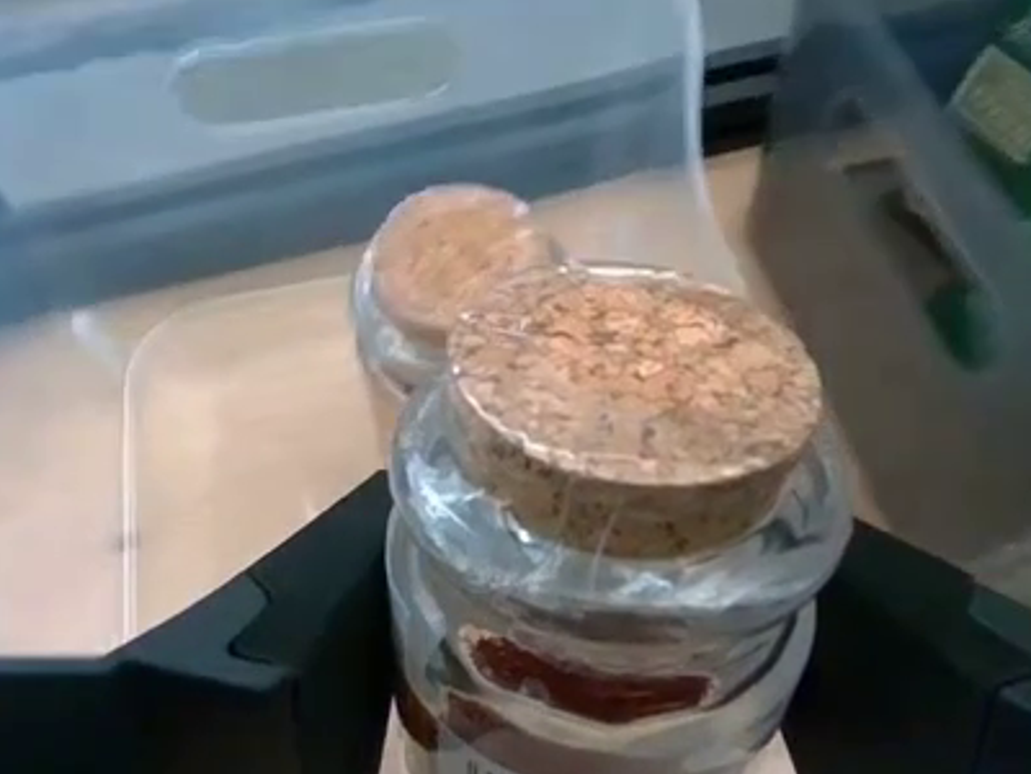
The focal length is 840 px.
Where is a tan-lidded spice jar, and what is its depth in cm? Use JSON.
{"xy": [625, 514], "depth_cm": 6.2}
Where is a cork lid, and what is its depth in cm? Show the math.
Position in the image: (635, 390)
Edge pixels: (452, 411), (820, 411)
Apparent size = 820 - 452 = 368 px
True size ≈ 2.9 cm
Depth = focal length · true size / apparent size = 840 · 2.9 / 368 = 6.6 cm
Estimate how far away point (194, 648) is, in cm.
6.1
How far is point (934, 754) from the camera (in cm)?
6.2
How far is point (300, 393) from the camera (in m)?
0.203
